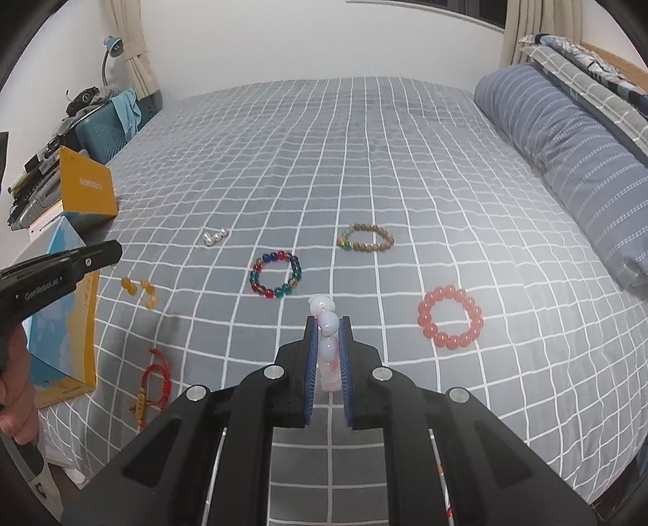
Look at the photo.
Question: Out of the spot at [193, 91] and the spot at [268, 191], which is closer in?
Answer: spot at [268, 191]

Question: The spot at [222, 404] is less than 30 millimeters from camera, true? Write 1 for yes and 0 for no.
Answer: 0

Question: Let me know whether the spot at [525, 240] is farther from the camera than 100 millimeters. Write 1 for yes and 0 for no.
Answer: 1

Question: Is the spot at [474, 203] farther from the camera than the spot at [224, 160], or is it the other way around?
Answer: spot at [224, 160]

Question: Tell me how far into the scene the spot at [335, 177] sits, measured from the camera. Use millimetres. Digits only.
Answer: 419

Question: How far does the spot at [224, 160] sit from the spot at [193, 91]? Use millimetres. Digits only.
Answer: 822

